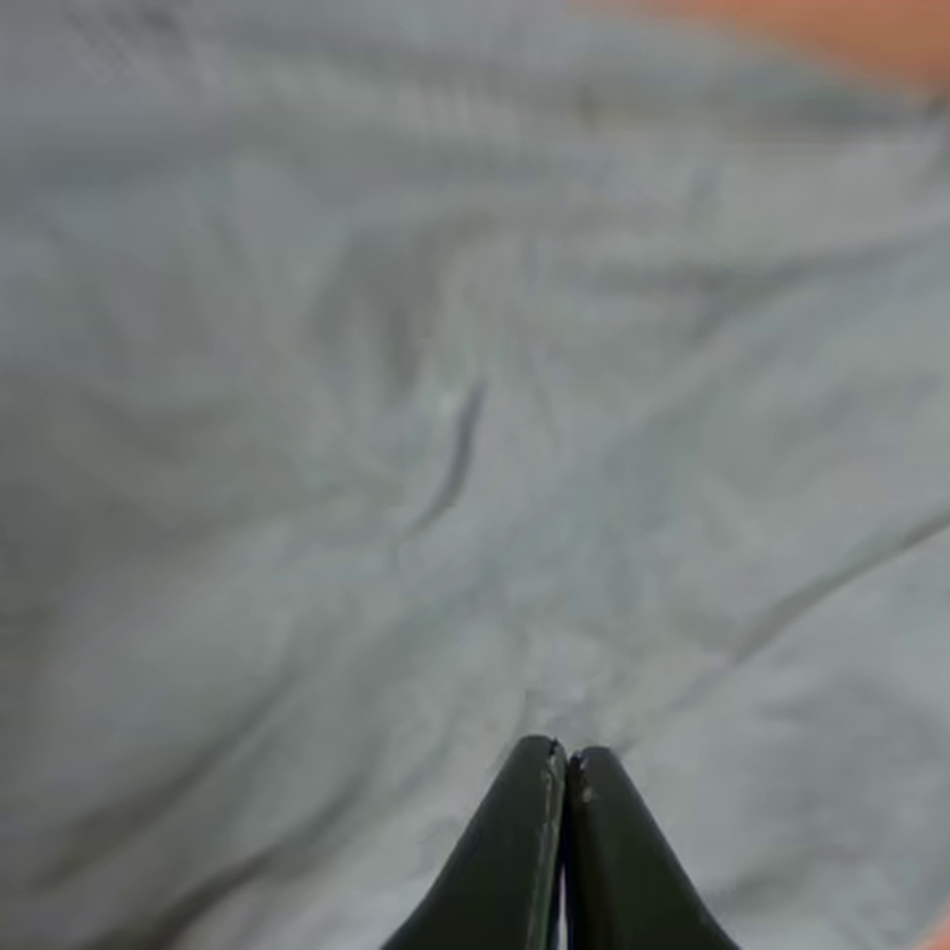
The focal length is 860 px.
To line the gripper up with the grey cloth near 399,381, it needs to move 2.0 inches left.
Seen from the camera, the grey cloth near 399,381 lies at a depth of 10.0 inches.
